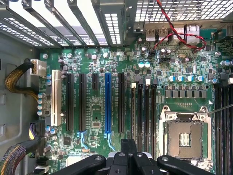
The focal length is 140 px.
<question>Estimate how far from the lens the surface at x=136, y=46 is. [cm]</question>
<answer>22.6 centimetres</answer>
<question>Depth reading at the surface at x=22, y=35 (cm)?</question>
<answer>18.1 centimetres</answer>
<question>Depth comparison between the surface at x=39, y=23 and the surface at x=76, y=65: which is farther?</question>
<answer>The surface at x=76, y=65</answer>
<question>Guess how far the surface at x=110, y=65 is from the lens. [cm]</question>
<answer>22.8 centimetres</answer>
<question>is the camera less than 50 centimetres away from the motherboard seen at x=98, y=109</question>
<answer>Yes</answer>
